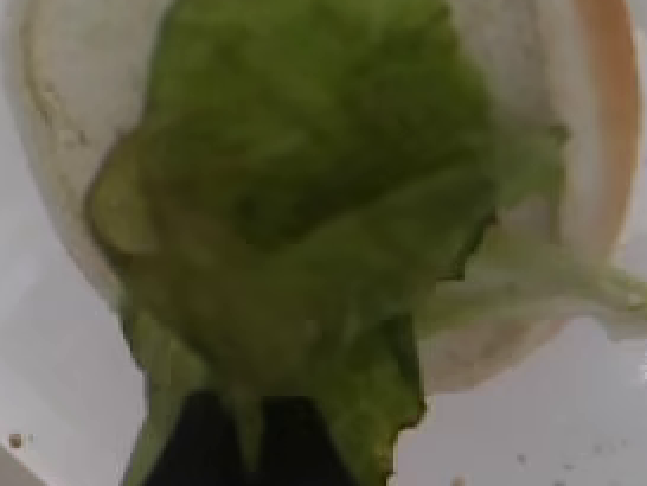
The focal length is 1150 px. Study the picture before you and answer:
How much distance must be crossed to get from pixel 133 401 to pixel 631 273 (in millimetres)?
88

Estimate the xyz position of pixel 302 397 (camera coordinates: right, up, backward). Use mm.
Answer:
(-2, -15, -115)

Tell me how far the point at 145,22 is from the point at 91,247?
0.134ft

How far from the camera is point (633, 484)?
7.87 inches

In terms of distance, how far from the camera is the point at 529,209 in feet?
0.526

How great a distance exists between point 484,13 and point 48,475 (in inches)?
4.88

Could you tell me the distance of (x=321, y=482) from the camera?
98mm

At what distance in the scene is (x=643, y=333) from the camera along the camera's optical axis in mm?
186

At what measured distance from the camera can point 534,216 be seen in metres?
0.162

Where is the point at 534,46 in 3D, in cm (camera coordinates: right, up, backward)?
(2.7, 2.6, -15.1)

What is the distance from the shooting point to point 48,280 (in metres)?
0.198

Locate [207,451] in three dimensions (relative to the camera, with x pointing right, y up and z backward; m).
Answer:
(-0.010, -0.018, -0.103)

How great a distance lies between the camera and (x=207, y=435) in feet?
0.351

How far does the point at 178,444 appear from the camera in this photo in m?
0.105

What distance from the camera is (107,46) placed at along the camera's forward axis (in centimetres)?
16.3

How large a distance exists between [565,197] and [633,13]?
0.092 ft
